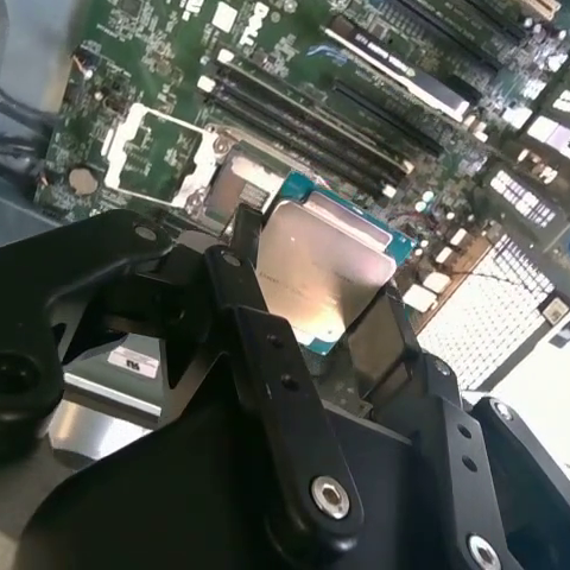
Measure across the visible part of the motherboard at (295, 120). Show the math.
Physical span ~ 31.4 cm
Opposite edges: (61, 120), (512, 120)
Span in pixels = 512 - 61 = 451 px
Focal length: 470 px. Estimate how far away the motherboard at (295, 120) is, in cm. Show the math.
Distance from the camera = focal length * physical span / span in pixels = 470 * 31.4 / 451 = 32.7 cm
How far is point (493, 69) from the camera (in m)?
0.30
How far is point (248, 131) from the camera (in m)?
0.33
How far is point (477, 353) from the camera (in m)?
0.30
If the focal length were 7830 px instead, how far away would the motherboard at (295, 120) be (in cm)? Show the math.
Distance from the camera = focal length * physical span / span in pixels = 7830 * 31.4 / 451 = 545.1 cm
